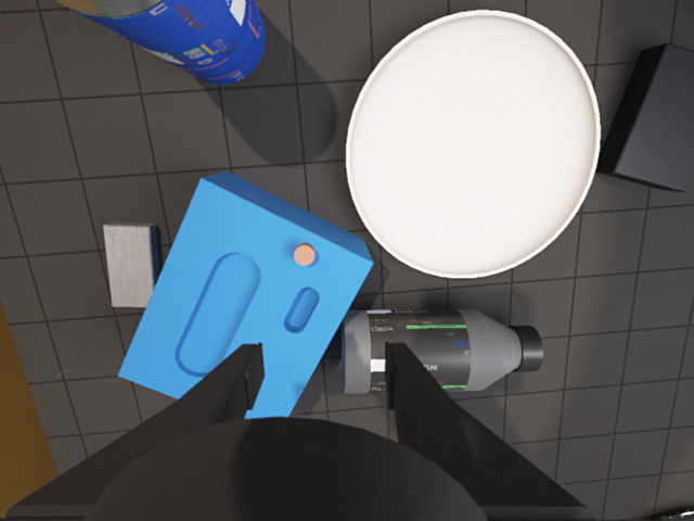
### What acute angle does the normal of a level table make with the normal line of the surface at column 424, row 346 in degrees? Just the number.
33

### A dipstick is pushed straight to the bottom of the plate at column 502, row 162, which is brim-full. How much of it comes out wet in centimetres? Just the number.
1.3

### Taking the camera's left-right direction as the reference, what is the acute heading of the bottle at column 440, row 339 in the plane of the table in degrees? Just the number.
1

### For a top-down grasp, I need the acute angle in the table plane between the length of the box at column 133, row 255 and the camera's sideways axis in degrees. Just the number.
87

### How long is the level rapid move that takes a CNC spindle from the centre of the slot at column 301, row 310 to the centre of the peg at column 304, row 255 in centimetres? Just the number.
3.3

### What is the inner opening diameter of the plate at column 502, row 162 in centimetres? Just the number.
14.9

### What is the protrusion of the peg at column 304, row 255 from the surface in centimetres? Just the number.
0.7

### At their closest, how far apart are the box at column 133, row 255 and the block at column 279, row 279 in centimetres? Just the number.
0.5

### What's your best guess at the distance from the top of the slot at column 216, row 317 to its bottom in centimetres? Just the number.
0.5

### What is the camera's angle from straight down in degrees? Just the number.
16

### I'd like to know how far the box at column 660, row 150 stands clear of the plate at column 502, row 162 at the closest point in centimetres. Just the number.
1.0

